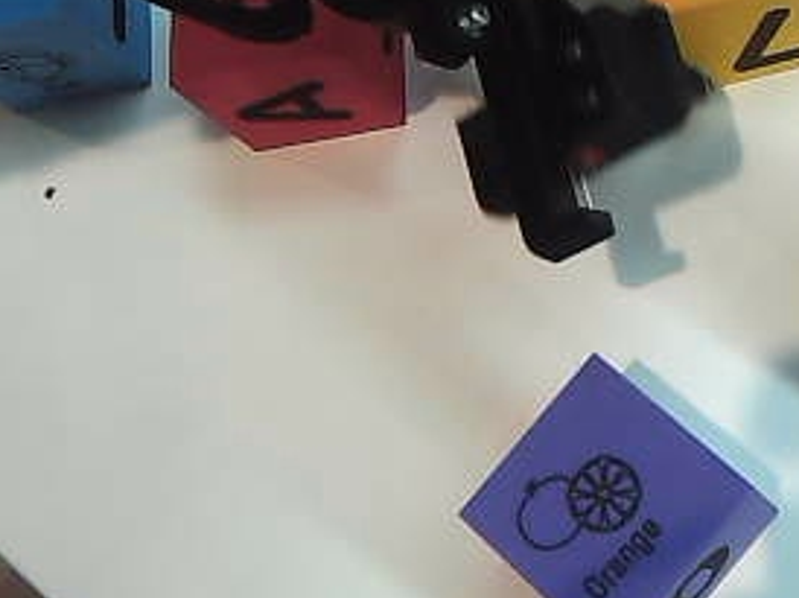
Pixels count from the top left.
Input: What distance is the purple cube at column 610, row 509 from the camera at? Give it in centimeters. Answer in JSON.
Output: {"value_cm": 31.7}
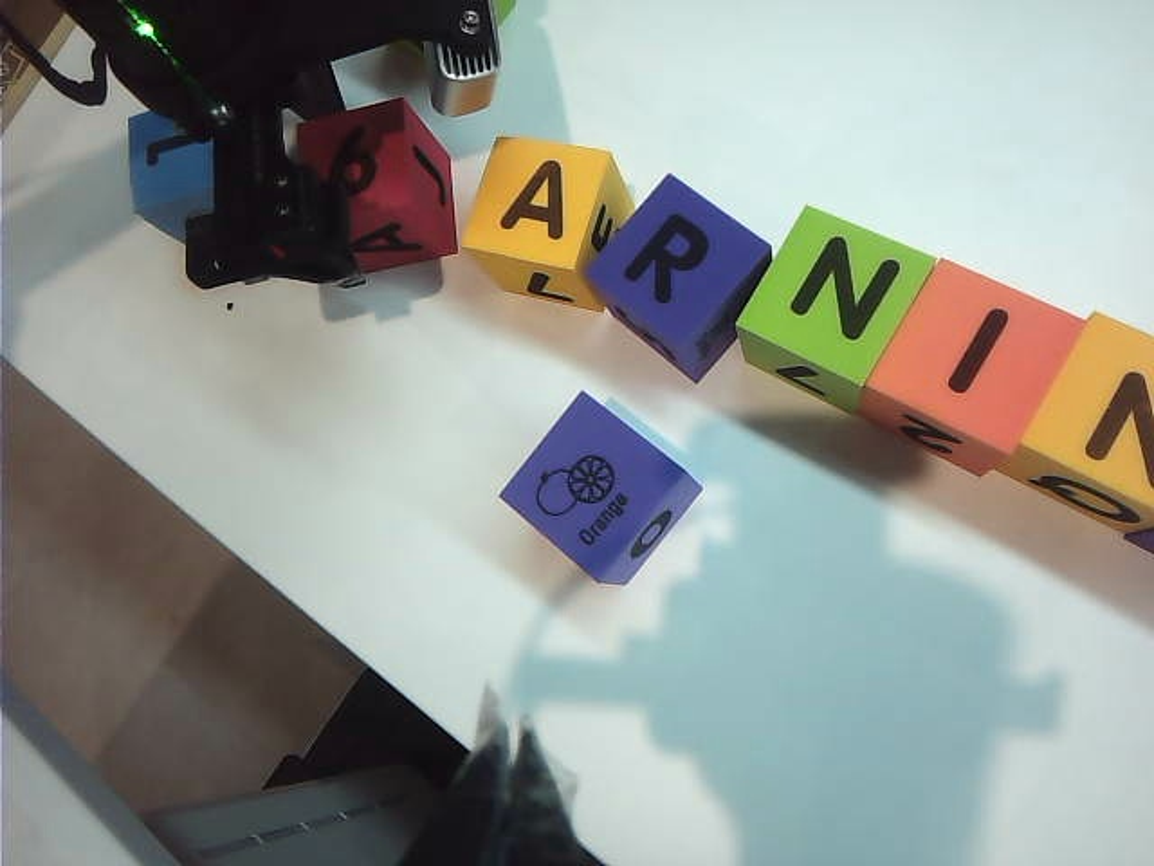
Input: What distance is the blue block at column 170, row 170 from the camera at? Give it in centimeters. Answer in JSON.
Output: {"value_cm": 38.7}
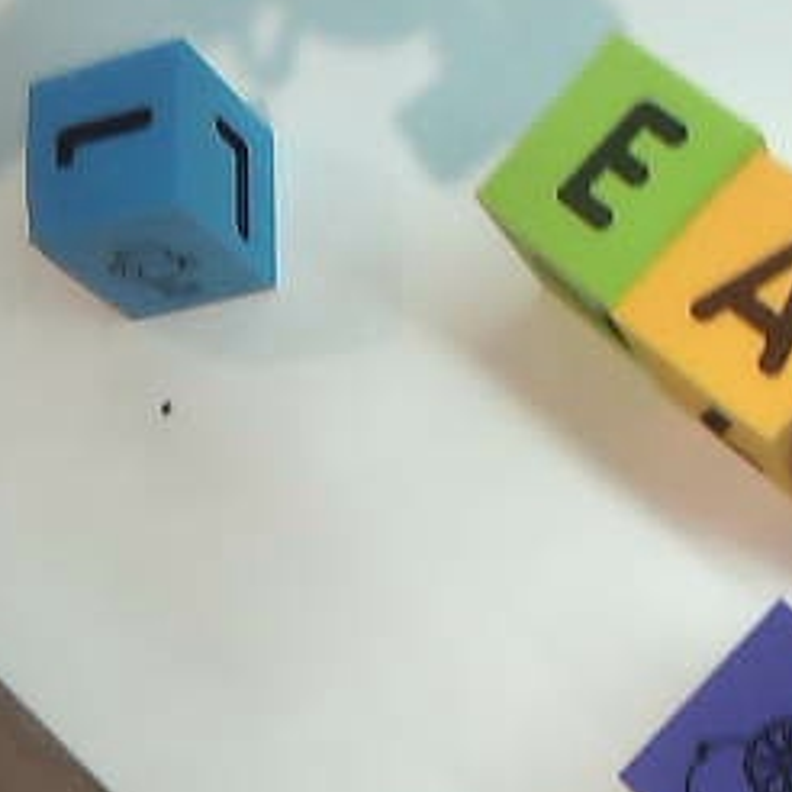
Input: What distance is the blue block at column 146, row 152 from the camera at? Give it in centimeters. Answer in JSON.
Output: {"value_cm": 40.6}
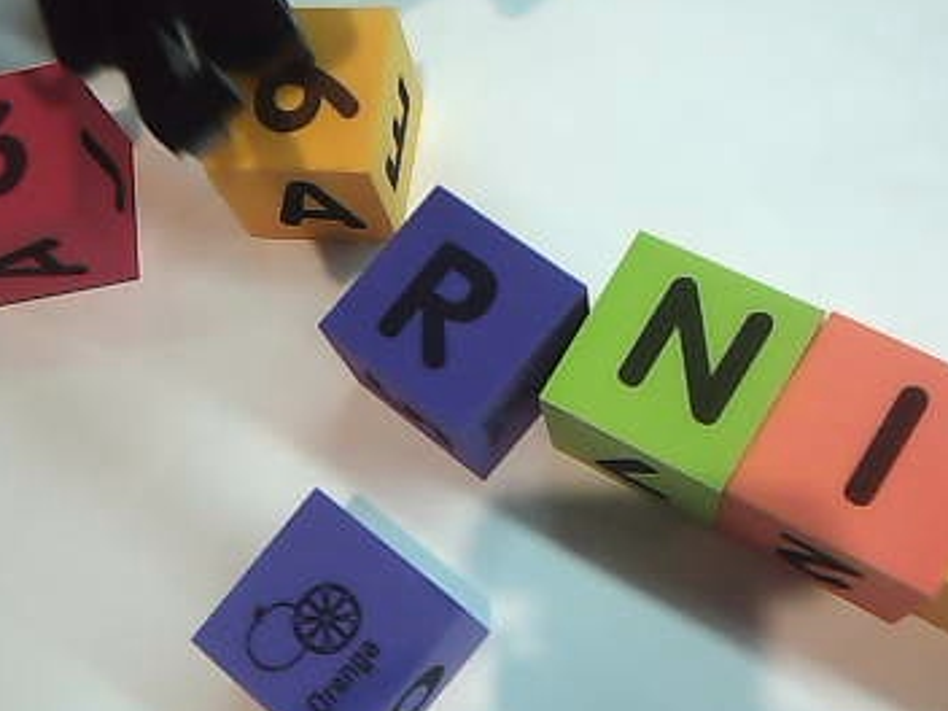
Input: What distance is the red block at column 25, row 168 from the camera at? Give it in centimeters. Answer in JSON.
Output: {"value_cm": 37.1}
